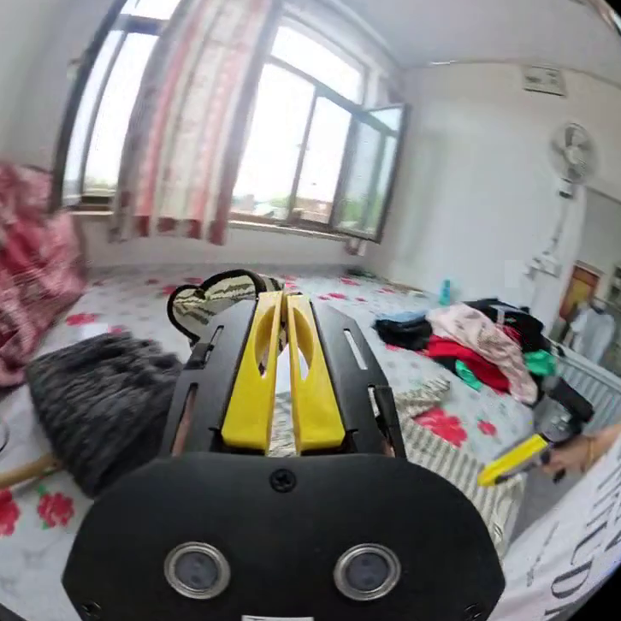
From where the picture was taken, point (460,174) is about 150 cm away.
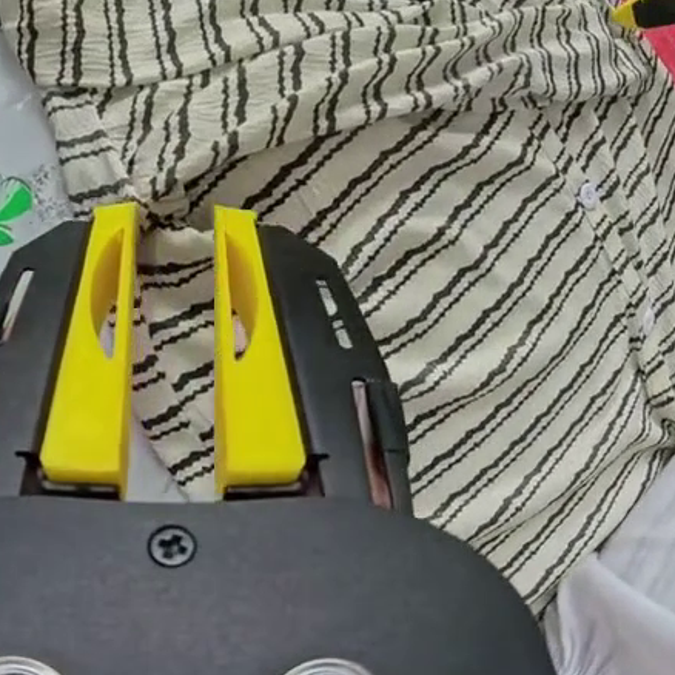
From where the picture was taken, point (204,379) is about 18 cm away.
